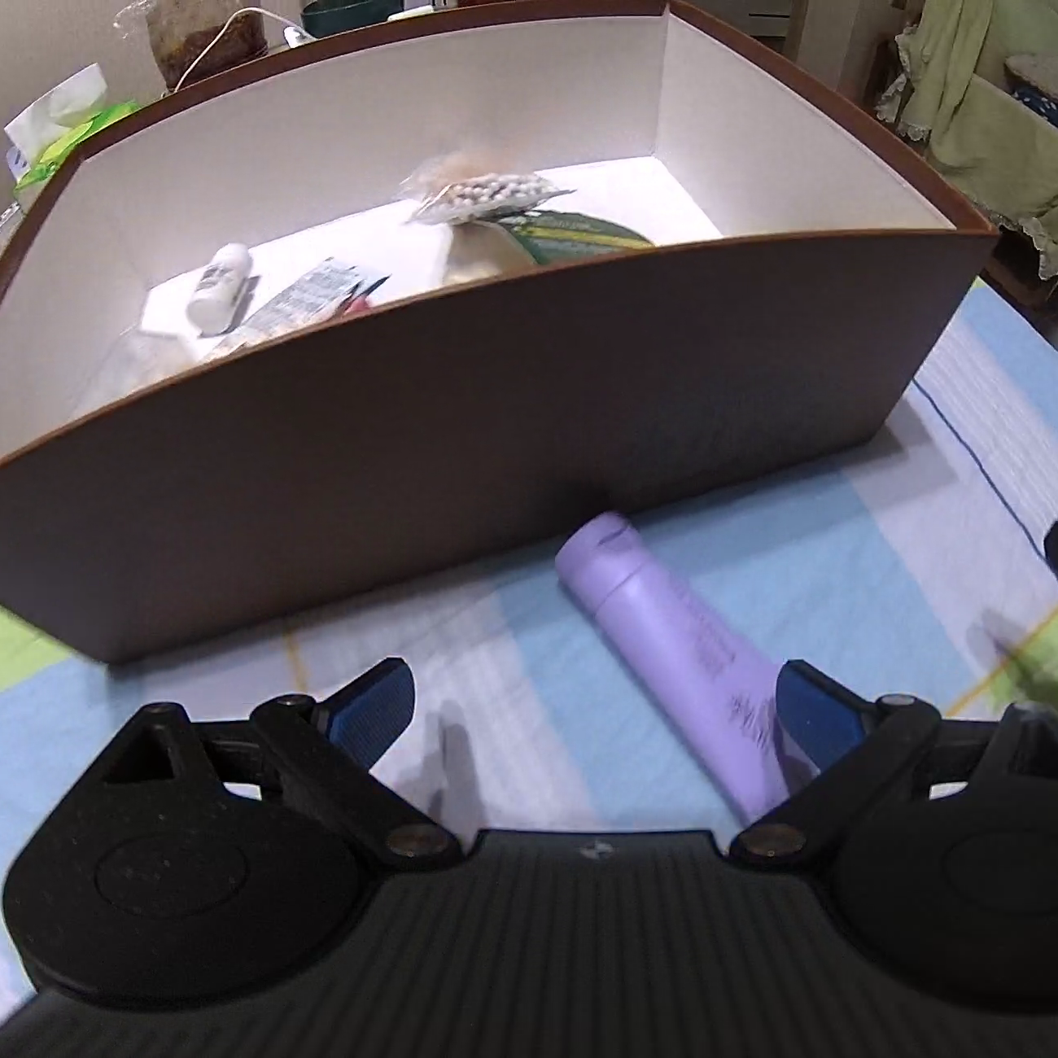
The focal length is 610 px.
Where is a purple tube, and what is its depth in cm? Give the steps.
Position in the image: (709, 677)
Endpoints: (648, 689), (728, 628)
Span in pixels = sqrt((728 - 648)**2 + (689 - 628)**2) = 101 px
Actual span ~ 3.0 cm
Distance from the camera = focal length * actual span / span in pixels = 610 * 3.0 / 101 = 18.1 cm
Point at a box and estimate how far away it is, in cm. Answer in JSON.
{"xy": [428, 431], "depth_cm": 13.7}
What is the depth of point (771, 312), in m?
0.141
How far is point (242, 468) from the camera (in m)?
0.121
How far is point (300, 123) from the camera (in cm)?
23.1
